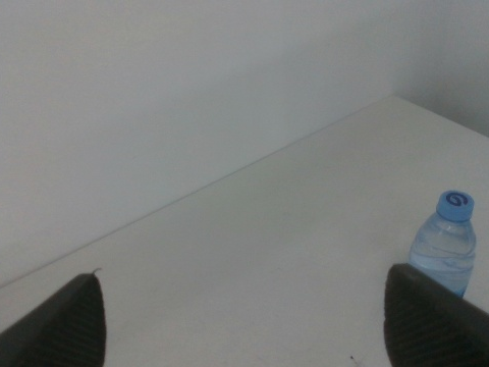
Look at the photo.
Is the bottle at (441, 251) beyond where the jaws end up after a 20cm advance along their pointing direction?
yes
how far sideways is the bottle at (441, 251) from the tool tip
right: 8.2in
